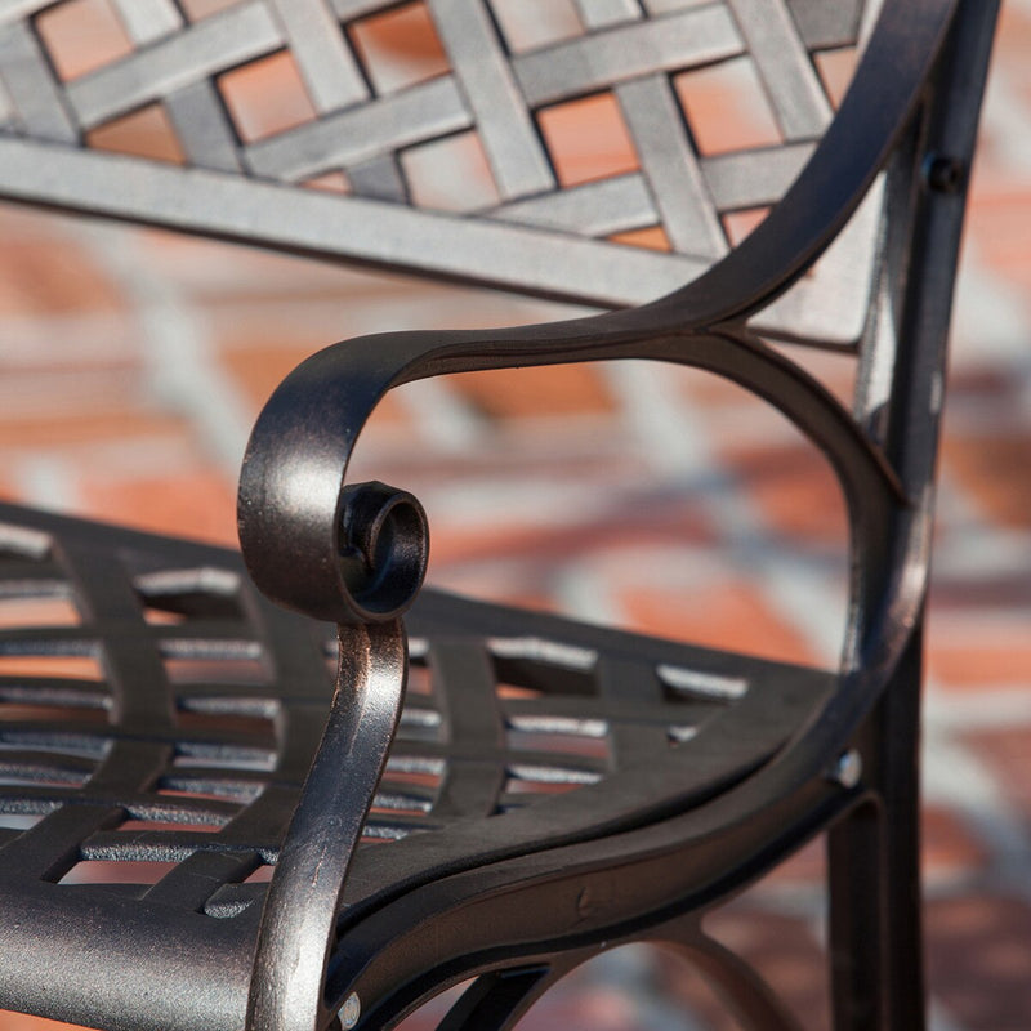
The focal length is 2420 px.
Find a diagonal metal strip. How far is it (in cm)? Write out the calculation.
Location: (362, 133)
Edge pixels: (251, 166), (463, 102)
Size in the image = √((463 - 251)² + (166 - 102)²) = 221 px
Real size ≈ 13.9 cm
Distance from the camera = focal length × real size / size in the image = 2420 × 13.9 / 221 = 152.2 cm
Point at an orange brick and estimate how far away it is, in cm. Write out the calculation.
Location: (718, 621)
Edge pixels: (620, 598), (811, 650)
Size in the image = √((811 - 620)² + (650 - 598)²) = 198 px
Real size ≈ 17.4 cm
Distance from the camera = focal length × real size / size in the image = 2420 × 17.4 / 198 = 212.7 cm
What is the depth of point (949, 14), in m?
1.32
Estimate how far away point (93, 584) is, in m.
1.44
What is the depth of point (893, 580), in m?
1.32
